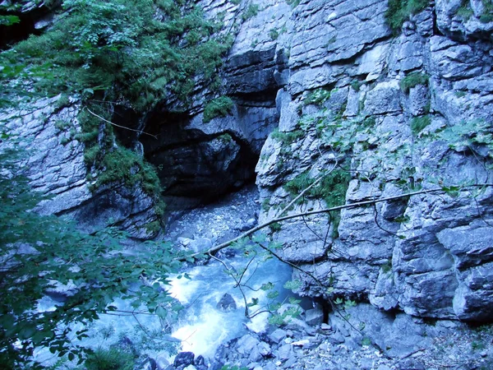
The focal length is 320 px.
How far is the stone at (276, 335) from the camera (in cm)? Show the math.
Edge pixels: (270, 342), (284, 330)
Actual size ≈ 35.4 cm
Size in the image = √((284 - 270)² + (342 - 330)²) = 18 px
Depth = focal length × actual size / size in the image = 320 × 35.4 / 18 = 629.3 cm
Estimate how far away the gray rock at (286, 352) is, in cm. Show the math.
Edge pixels: (284, 344), (284, 361)
Actual size ≈ 29.7 cm
Size in the image = 361 - 344 = 17 px
Depth = focal length × actual size / size in the image = 320 × 29.7 / 17 = 559.1 cm
